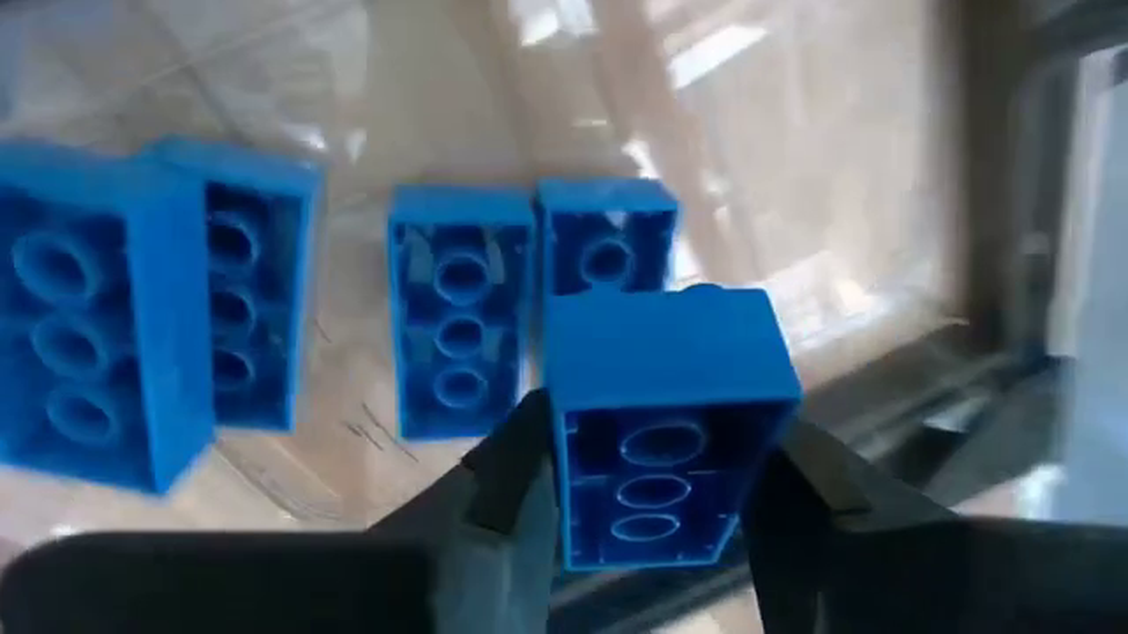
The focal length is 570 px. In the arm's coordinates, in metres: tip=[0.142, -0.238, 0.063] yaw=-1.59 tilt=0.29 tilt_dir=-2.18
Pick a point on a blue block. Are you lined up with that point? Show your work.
Blue block: at (661, 423)
Where the gripper would land: (628, 414)
Error right in the picture ~ -0.005 m (measured in the arm's xy plane; from this camera angle, the point appears right of the landing spot)
Error up in the picture ~ 0.020 m
Picture right, in the arm's axes = (cos(yaw), sin(yaw)) = (cos(-1.59), sin(-1.59)) = (-0.019, -1.000)
Picture up, in the arm's axes = (-sin(yaw), cos(yaw)) = (1.000, -0.019)
Move = error right * picture right + error up * picture up = -0.005 * (-0.019, -1.000) + 0.020 * (1.000, -0.019) = (0.020, 0.005) m
Target = tip + move = (0.142, -0.238) + (0.020, 0.005) = (0.162, -0.233) m
Length of the move = sqrt(0.020**2 + 0.005**2) = 0.021 m
Lined up (within 0.02 m)? 0.021 >= 0.02, so no
